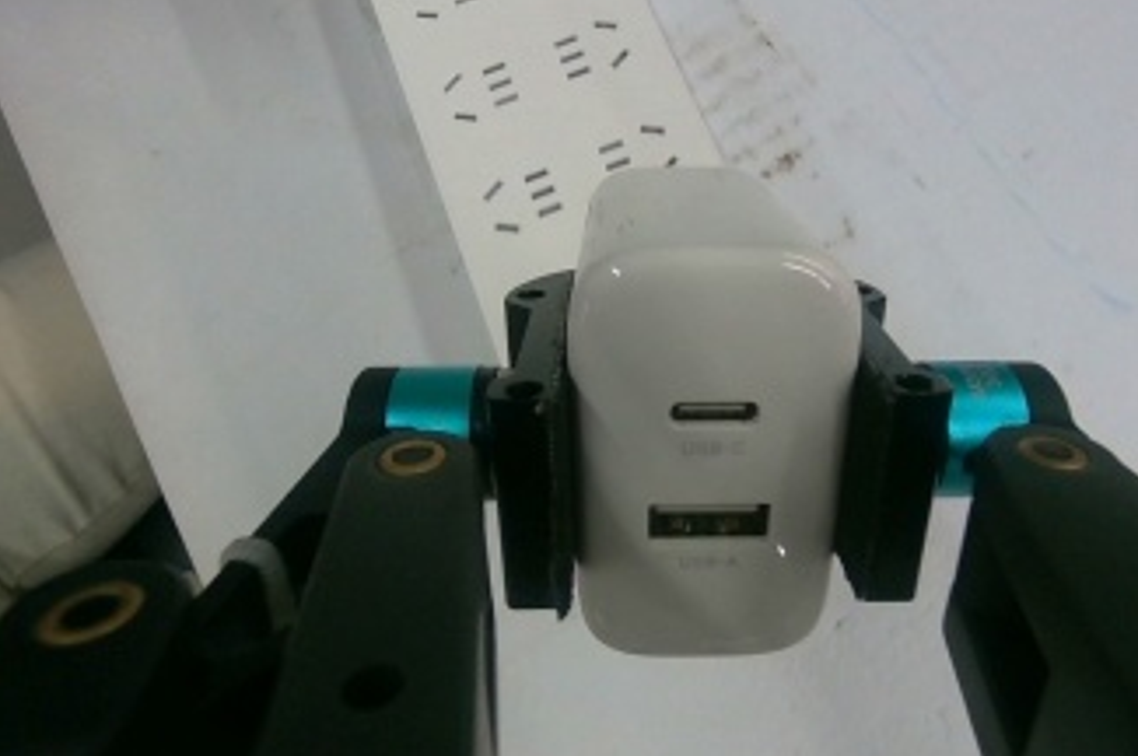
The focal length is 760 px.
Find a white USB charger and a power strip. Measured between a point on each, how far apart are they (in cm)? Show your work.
White USB charger: at (712, 421), depth ~ 9.0 cm
Power strip: at (533, 92), depth ~ 24.6 cm
Gap in the image plane ~ 10.5 cm
Depth gap = 24.6 - 9.0 = 15.6 cm
Total distance = sqrt(gap in the image plane**2 + depth gap**2) = sqrt(10.5**2 + 15.6**2) = 18.8 cm
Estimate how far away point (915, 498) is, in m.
0.09
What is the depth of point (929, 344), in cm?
25.1
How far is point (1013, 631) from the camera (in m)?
0.07
